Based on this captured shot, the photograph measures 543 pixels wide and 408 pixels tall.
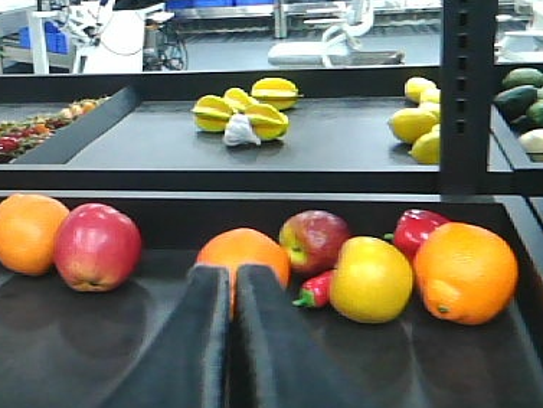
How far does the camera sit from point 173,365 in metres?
0.086

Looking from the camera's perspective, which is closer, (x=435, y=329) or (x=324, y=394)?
(x=324, y=394)

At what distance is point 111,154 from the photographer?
1.274 meters

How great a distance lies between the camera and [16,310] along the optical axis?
0.761 metres

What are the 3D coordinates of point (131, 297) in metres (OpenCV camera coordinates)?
(-0.151, 0.101, 0.780)

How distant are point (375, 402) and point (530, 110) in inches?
32.15

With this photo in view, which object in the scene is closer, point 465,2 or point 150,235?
point 465,2

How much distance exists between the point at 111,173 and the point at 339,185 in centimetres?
31.1

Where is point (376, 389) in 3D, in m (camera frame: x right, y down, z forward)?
(0.086, 0.152, 0.611)

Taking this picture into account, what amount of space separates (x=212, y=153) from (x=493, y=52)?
0.597m

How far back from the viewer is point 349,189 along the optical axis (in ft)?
3.067

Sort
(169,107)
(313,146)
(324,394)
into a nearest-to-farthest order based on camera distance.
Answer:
(324,394), (313,146), (169,107)

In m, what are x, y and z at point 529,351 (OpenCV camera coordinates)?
(0.224, 0.127, 0.656)

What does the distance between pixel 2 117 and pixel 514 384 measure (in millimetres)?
1302

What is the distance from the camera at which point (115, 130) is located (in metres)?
1.435

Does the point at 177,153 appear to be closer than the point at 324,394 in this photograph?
No

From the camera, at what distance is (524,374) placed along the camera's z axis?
625mm

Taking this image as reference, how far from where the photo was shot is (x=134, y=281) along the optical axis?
0.813 metres

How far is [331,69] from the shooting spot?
1573mm

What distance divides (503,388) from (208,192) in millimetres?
474

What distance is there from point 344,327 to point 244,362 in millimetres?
617

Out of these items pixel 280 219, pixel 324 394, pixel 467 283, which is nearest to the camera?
pixel 324 394

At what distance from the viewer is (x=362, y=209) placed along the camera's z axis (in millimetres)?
837
